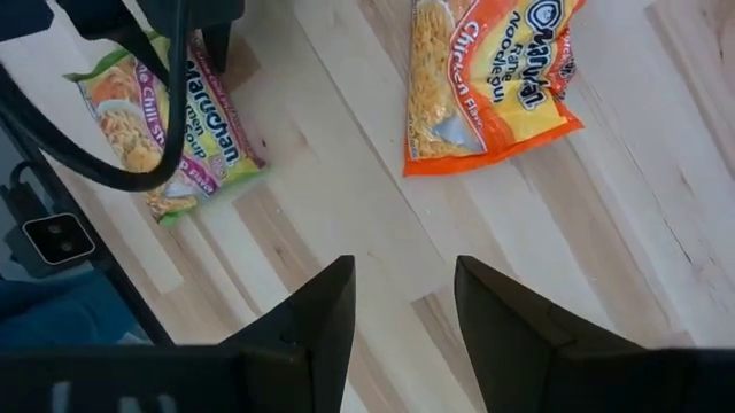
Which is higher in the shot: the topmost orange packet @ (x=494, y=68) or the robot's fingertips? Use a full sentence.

The topmost orange packet @ (x=494, y=68) is higher in the shot.

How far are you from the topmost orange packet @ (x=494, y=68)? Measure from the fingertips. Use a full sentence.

The distance separating the topmost orange packet @ (x=494, y=68) from the fingertips is 16.6 cm.

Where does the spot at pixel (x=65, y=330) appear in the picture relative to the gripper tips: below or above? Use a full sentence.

The spot at pixel (x=65, y=330) appears below the gripper tips in the picture.

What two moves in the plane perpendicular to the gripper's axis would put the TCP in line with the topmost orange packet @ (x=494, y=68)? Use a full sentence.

To line the gripper up with the topmost orange packet @ (x=494, y=68) in its own frame, it should move 6.3 cm to the right and 5.8 cm up.

